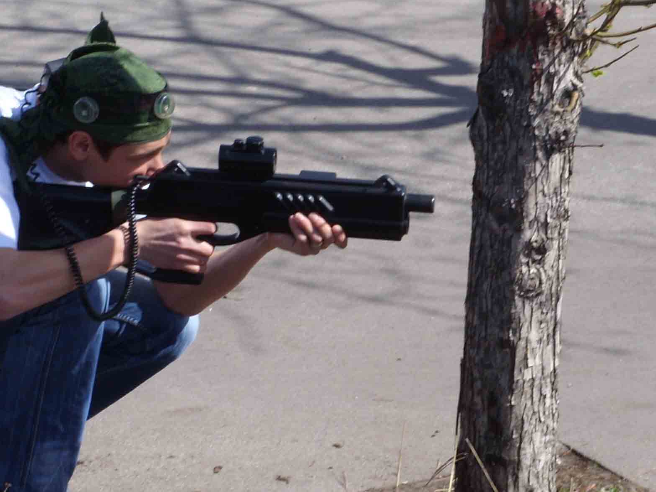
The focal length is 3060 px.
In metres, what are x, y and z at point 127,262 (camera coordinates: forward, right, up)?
(7.16, -0.47, -0.04)

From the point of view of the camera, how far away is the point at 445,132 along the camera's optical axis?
1373 centimetres

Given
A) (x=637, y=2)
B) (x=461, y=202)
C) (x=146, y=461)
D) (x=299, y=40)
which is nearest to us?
(x=637, y=2)

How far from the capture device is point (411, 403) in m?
9.28

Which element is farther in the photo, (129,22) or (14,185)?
(129,22)

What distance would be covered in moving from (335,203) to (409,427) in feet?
7.48

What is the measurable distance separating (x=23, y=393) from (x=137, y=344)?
0.85 m

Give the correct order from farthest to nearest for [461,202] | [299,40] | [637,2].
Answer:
[299,40] > [461,202] > [637,2]

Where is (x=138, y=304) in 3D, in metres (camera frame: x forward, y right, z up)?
(8.11, -0.50, -0.15)

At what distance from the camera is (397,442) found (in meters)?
8.85

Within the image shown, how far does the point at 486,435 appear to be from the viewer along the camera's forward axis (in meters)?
7.16

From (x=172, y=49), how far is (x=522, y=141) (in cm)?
893

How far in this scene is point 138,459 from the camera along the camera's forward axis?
8.69m

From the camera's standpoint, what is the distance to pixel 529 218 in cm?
675

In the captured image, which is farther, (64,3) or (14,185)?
(64,3)

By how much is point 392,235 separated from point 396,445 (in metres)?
1.97

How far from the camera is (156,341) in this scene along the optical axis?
815 cm

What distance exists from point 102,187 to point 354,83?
7.84 metres

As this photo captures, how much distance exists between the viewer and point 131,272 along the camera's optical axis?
23.4 ft

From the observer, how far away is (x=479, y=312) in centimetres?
699

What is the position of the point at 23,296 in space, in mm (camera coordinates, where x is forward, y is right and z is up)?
(6931, -692, -114)

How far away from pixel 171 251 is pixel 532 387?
0.89 m

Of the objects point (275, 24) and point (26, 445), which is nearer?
point (26, 445)
